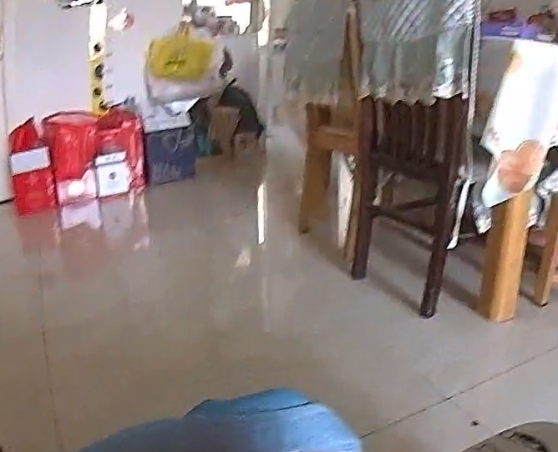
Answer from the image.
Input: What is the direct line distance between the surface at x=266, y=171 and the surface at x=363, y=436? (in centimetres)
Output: Roughly 219.5 centimetres.
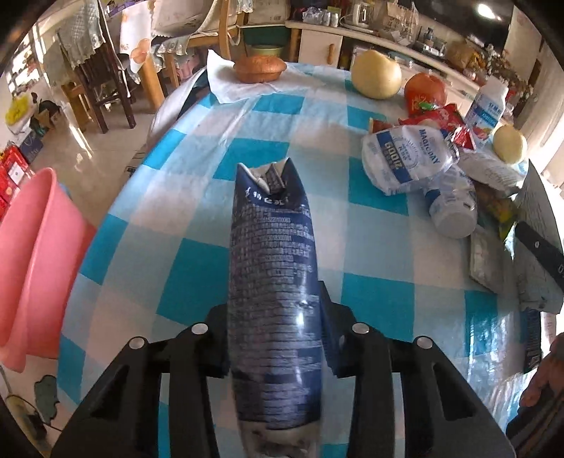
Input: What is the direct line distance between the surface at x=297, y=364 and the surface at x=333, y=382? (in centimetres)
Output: Roughly 6.0 centimetres.
